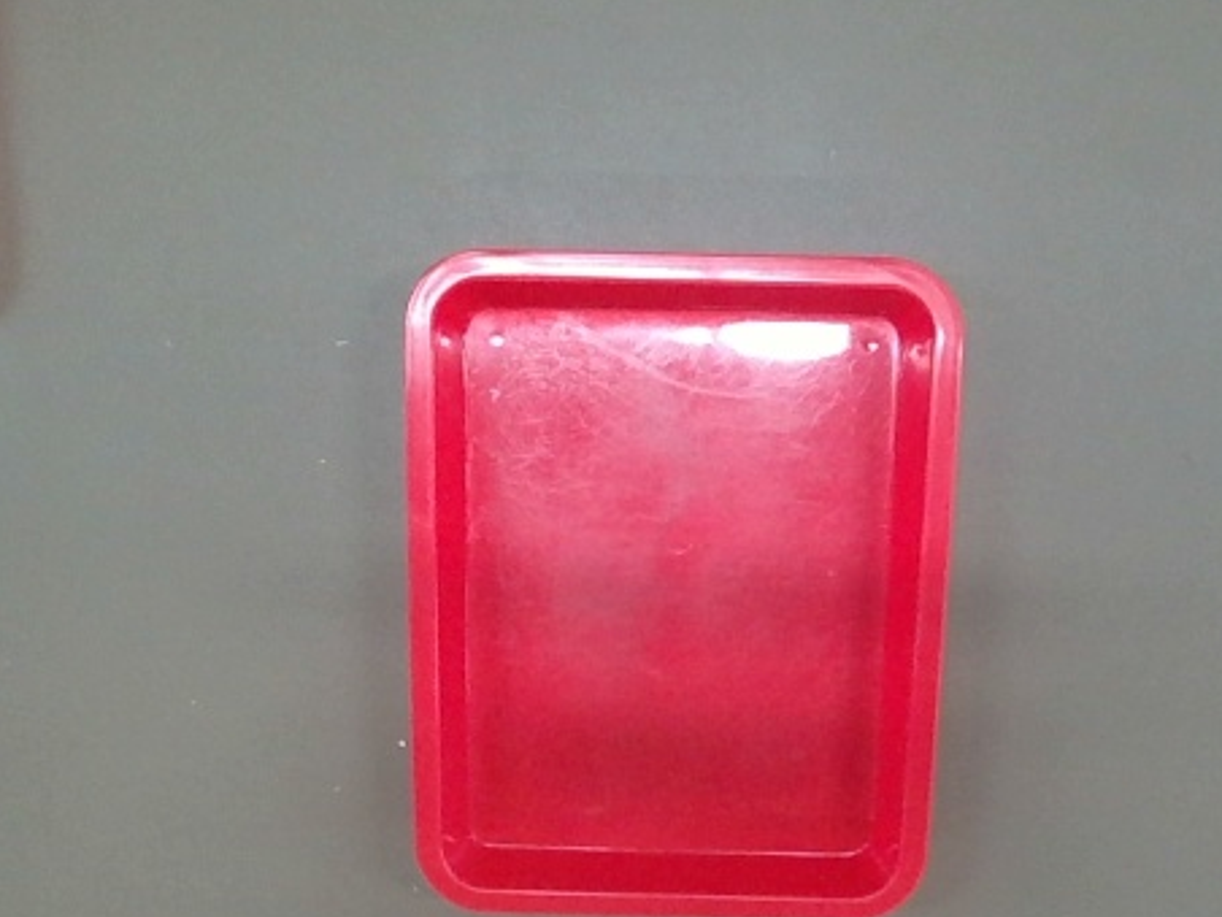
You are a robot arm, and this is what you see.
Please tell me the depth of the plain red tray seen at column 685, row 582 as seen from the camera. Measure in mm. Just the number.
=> 542
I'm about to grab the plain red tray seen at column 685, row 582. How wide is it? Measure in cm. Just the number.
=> 26.5
